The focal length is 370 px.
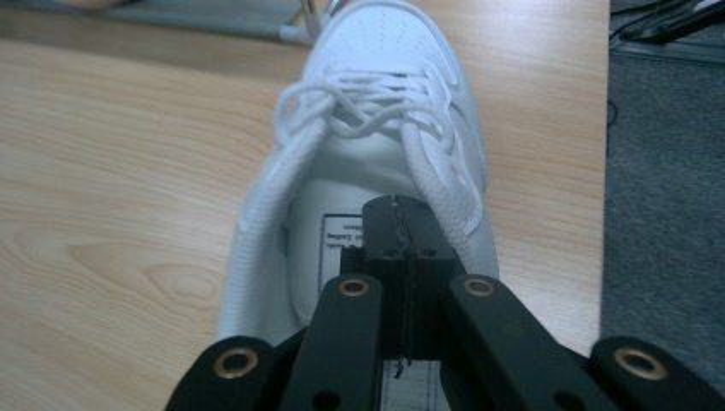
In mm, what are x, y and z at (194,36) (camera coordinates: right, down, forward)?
(-142, -142, 313)

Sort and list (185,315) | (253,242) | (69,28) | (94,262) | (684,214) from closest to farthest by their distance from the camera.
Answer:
(253,242) → (185,315) → (94,262) → (69,28) → (684,214)

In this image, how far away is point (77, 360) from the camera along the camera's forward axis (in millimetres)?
192

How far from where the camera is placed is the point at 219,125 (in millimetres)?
262

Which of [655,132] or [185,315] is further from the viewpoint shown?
[655,132]

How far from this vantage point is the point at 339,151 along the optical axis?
5.41 inches

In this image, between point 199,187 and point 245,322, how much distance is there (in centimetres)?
15.8

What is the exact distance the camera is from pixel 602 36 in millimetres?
265

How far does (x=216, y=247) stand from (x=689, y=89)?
1.275 m

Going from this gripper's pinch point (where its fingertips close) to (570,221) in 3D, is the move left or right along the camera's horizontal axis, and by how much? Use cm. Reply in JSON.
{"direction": "right", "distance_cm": 10.5}

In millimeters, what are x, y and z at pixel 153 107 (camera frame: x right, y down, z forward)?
(-157, -73, 278)

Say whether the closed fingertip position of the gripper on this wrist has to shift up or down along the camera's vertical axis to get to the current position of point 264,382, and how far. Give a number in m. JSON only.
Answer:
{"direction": "down", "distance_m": 0.019}

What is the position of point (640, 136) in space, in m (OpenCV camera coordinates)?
(0.709, -0.173, 0.936)

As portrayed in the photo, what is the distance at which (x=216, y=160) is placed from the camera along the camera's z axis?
0.247 m

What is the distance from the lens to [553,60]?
0.259 m

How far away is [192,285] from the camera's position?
0.206 m

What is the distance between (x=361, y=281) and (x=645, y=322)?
907 mm

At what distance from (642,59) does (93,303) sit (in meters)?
1.356

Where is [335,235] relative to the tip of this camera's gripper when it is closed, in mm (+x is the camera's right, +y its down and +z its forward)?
(-18, 4, 18)

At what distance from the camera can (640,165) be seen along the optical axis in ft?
2.953

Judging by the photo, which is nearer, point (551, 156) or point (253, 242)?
point (253, 242)

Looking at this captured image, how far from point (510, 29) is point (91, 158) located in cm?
31.8

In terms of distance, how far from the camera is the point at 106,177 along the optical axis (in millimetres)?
250

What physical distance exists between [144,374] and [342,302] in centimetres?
17.0

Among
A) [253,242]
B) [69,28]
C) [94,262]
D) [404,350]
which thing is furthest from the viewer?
[69,28]

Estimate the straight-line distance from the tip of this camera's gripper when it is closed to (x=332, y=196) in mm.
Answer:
39

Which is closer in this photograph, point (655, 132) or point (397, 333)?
point (397, 333)
